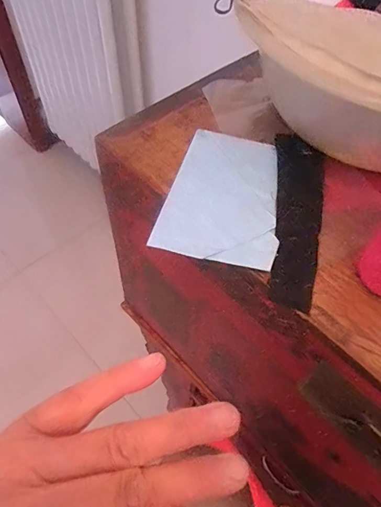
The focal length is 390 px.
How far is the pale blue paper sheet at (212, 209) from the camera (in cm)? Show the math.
Endpoints: (157, 217), (278, 245)
Physical span ≈ 11.8 cm
Span in the image = √((278 - 157)² + (245 - 217)²) = 124 px
Distance = focal length × physical span / span in the image = 390 × 11.8 / 124 = 37.1 cm
